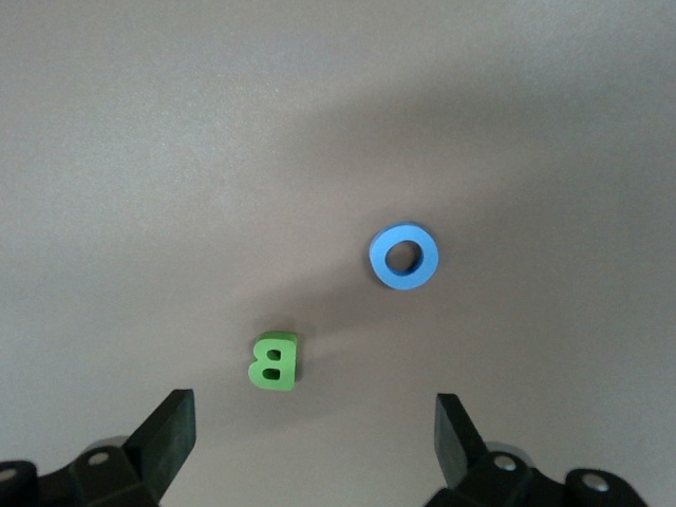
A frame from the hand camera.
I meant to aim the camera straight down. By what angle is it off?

16 deg

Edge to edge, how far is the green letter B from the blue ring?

54 millimeters

